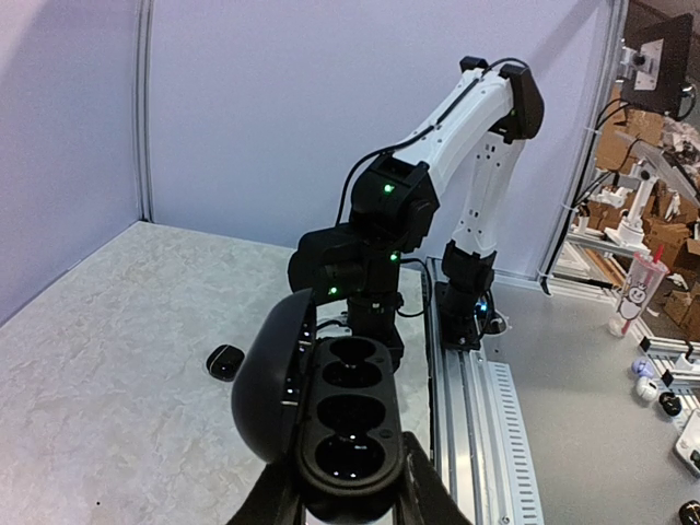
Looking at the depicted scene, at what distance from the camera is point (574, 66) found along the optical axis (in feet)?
1.98

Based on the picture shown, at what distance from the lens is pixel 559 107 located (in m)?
0.65

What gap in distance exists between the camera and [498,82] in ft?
1.27

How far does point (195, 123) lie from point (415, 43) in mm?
518

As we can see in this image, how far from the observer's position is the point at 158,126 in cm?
79.5

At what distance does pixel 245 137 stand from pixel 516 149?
22.39 inches

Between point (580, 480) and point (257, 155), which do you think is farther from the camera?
point (257, 155)

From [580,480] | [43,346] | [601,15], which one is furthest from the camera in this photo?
[601,15]

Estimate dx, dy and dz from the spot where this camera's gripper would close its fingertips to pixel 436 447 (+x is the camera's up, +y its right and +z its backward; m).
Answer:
(-0.185, 0.112, -0.322)

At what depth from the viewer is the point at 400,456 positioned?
0.07 meters

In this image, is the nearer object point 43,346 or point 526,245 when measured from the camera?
point 43,346

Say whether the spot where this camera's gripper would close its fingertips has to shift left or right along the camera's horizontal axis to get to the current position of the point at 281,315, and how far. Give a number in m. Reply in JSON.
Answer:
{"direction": "left", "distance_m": 0.018}

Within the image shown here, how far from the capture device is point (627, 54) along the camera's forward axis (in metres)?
0.55

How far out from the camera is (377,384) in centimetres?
9.1

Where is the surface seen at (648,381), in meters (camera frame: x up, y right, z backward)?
(-0.223, 0.543, -0.495)

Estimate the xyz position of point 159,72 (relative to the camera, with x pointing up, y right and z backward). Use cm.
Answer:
(43.7, -44.5, -73.3)

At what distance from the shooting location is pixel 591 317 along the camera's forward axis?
71.0cm

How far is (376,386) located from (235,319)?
0.53 metres

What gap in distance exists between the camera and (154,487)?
0.31 m

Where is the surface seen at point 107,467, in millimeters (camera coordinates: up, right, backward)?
(-234, -267, -310)

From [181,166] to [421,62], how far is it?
1.980 ft

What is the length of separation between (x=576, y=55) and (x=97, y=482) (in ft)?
3.42

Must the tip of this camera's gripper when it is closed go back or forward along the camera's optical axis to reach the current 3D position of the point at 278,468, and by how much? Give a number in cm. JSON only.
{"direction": "back", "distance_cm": 2.7}

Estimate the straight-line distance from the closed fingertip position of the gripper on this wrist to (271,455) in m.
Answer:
0.03

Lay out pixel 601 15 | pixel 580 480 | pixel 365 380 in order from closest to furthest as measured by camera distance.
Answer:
pixel 365 380 < pixel 580 480 < pixel 601 15

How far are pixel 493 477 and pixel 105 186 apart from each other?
0.91 m

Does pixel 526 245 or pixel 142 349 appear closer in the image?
pixel 142 349
